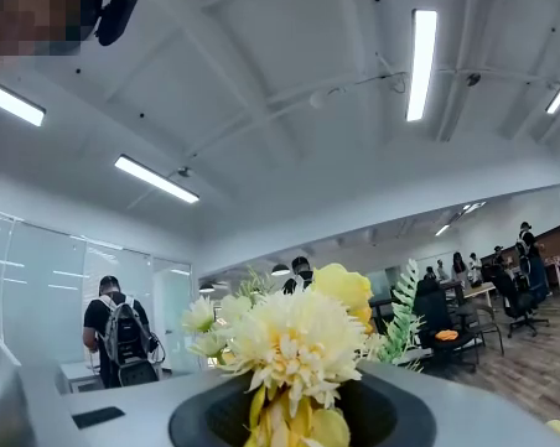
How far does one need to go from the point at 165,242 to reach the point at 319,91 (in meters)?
3.85

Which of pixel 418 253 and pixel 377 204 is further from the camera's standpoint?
pixel 418 253

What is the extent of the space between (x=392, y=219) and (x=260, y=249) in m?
2.45

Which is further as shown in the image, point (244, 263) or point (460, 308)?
point (244, 263)

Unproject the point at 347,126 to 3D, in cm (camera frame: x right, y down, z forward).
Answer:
(115.4, -176.9, 317.4)

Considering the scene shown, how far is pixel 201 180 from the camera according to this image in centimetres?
361.6

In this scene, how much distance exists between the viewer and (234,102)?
2637 millimetres

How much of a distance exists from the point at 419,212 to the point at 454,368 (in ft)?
7.94

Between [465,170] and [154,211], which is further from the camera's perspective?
[154,211]

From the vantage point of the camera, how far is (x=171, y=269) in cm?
362.8

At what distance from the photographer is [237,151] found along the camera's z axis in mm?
3424

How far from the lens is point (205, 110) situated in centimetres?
265.7

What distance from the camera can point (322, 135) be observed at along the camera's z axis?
334.1 cm

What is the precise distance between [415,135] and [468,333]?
141.44 inches

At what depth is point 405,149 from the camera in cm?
318.9

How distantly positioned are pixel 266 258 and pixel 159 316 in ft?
7.89

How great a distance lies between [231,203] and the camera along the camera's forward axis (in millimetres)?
4369

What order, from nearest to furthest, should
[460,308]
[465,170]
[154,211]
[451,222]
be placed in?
1. [460,308]
2. [465,170]
3. [154,211]
4. [451,222]

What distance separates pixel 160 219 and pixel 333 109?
12.538 ft

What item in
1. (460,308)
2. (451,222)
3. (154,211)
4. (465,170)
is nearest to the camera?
(460,308)

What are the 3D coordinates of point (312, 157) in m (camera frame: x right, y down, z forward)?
(0.660, -1.383, 3.898)

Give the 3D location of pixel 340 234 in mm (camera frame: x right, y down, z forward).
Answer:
(1036, 174, 3159)

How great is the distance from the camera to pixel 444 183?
2.71 metres
